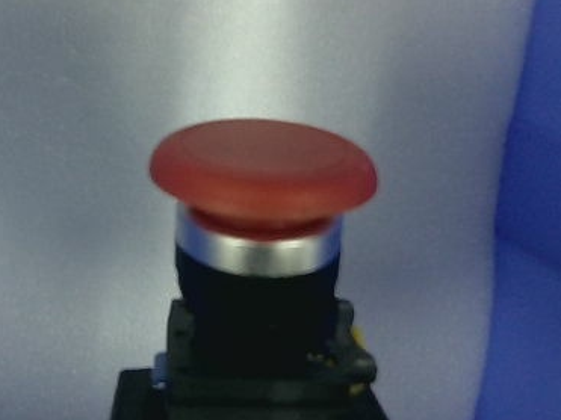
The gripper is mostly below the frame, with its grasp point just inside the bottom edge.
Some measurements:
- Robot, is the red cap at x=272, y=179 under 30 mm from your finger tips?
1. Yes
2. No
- 2
